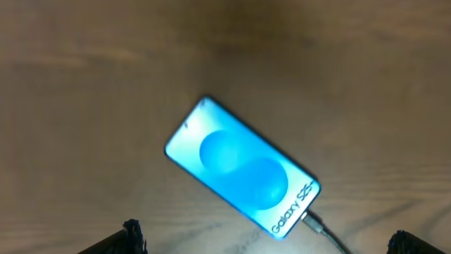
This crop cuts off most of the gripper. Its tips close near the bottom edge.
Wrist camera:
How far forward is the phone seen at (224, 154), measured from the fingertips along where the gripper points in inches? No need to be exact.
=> 7 inches.
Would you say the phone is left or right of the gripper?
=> Left.
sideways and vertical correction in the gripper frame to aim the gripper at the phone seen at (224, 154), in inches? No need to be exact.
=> 2 inches to the left / 2 inches down.
